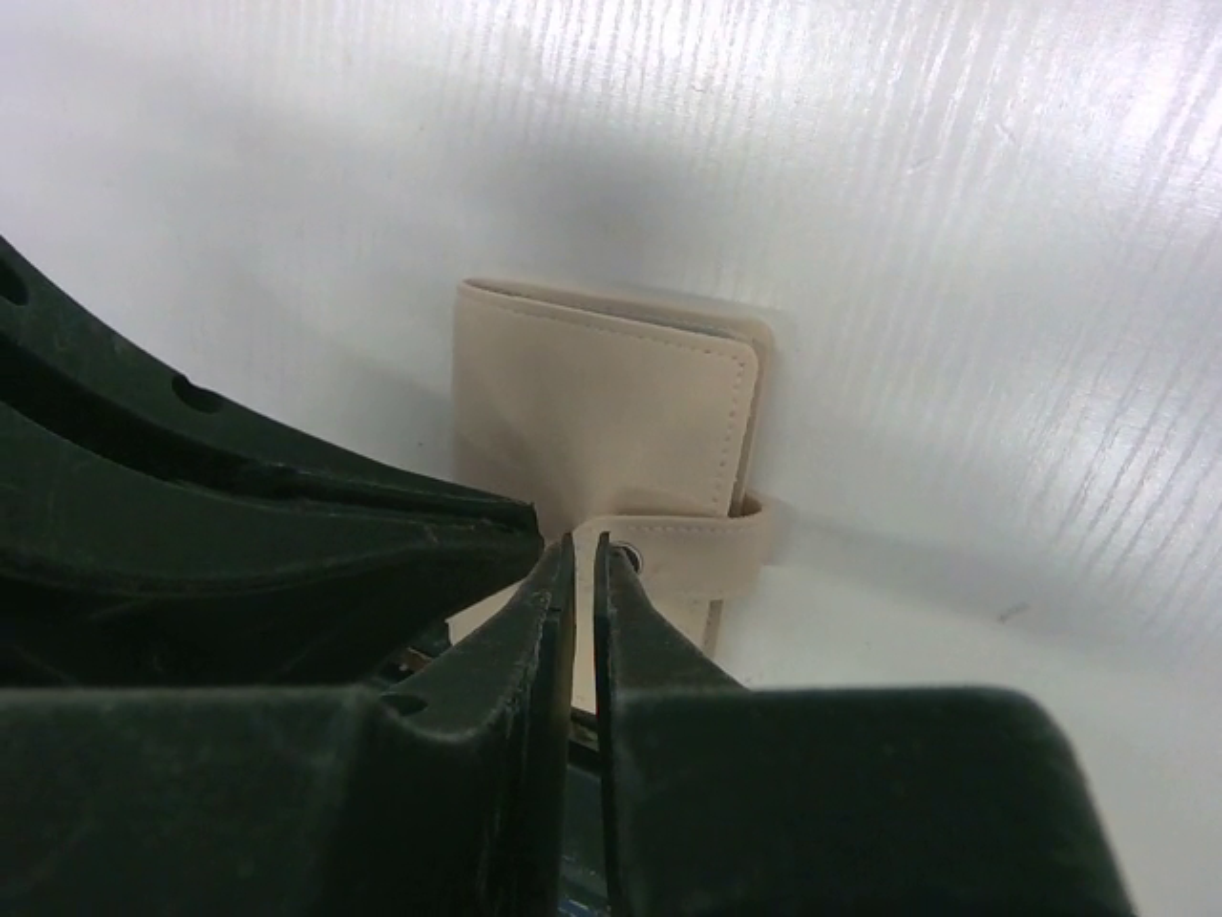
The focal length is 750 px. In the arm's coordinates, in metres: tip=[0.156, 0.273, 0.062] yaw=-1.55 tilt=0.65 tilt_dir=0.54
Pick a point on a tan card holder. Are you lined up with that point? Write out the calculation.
Tan card holder: at (604, 409)
Going straight down, the gripper lands at: (634, 509)
Error right in the picture ≈ -0.010 m
Error up in the picture ≈ 0.022 m
Picture right, in the arm's axes = (cos(yaw), sin(yaw)) = (cos(-1.55), sin(-1.55)) = (0.021, -1.000)
Picture up, in the arm's axes = (-sin(yaw), cos(yaw)) = (1.000, 0.021)
Move = error right * picture right + error up * picture up = -0.010 * (0.021, -1.000) + 0.022 * (1.000, 0.021) = (0.022, 0.010) m
New position = tip + move = (0.156, 0.273) + (0.022, 0.010) = (0.178, 0.283) m
Distance to move = sqrt(0.022^2 + 0.010^2) = 0.024 m
Lined up (within 0.02 m)? 0.024 >= 0.02, so no
